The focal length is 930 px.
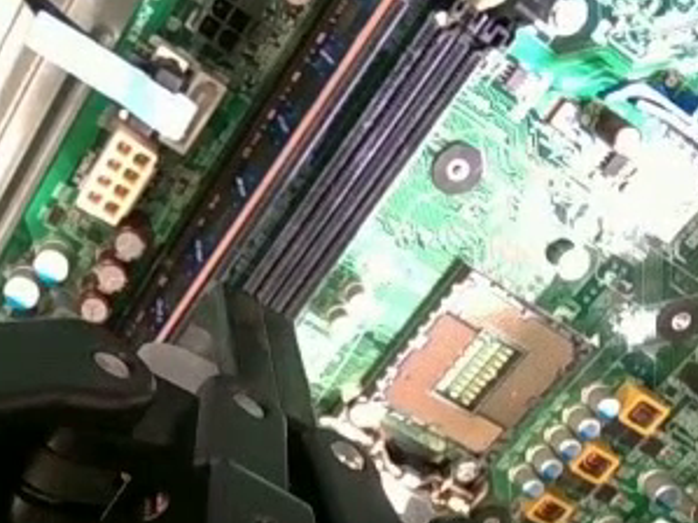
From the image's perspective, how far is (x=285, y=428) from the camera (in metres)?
0.123

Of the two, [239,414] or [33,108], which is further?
[33,108]

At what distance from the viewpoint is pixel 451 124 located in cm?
21.9

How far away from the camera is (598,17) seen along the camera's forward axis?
0.707 ft

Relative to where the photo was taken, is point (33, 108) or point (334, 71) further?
point (33, 108)

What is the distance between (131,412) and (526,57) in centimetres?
14.1

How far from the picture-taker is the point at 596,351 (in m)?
0.250

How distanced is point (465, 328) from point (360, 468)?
115 millimetres

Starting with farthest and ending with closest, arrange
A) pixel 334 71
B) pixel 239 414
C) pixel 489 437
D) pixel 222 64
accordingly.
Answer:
pixel 489 437 > pixel 222 64 > pixel 334 71 > pixel 239 414

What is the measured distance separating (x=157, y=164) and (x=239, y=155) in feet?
0.059

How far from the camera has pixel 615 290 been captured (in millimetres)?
243

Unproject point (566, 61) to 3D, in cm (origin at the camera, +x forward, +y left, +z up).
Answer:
(21.8, -4.6, 4.3)

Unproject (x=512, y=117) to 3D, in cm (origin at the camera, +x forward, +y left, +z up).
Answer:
(22.0, -3.6, 3.2)

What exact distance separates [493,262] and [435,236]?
0.017m

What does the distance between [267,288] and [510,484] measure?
0.312 feet

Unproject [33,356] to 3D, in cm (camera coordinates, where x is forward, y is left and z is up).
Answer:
(10.0, 3.5, -1.0)

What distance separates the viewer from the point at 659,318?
0.248 meters

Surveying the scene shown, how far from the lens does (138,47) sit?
19.8 centimetres

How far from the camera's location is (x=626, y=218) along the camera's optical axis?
0.236 metres

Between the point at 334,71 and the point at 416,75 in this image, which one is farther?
the point at 416,75

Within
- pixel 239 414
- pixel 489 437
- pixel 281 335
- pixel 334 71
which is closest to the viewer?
pixel 239 414

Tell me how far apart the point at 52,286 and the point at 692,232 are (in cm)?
15.5

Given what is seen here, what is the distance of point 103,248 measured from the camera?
20.6 centimetres
